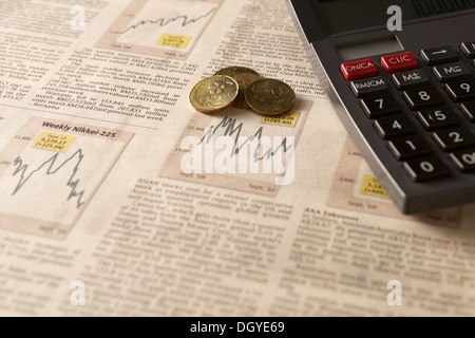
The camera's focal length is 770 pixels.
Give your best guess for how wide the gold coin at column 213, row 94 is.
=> 0.9 inches
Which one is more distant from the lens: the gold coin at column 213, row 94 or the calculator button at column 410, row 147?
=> the gold coin
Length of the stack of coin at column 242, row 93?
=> 1.9 inches
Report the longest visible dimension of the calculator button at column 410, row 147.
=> 0.6 inches
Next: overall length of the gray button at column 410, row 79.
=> 0.6 inches
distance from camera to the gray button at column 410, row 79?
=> 13.0 inches
